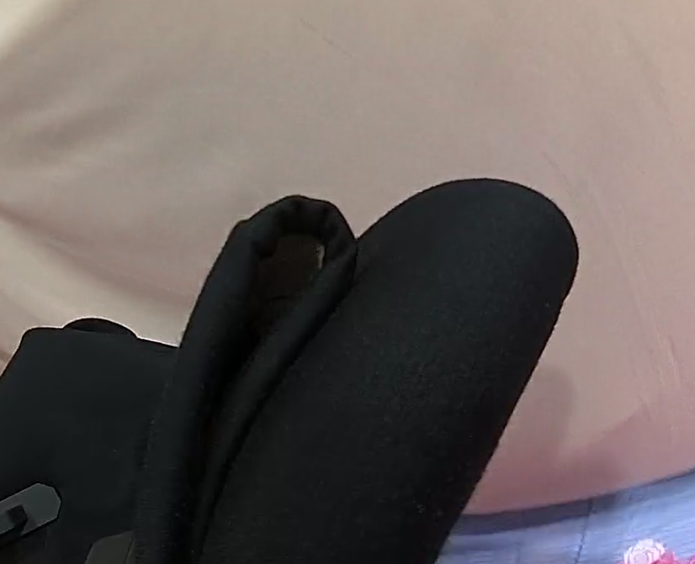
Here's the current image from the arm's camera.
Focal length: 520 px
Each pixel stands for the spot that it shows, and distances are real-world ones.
dist point column 652, row 250 to point column 63, row 242: 18.6 in
depth reading for point column 583, row 82: 9.4 in
closer to camera (point column 322, row 78 vs point column 603, row 79): Point column 603, row 79
point column 621, row 268 camera range: 10.5 in
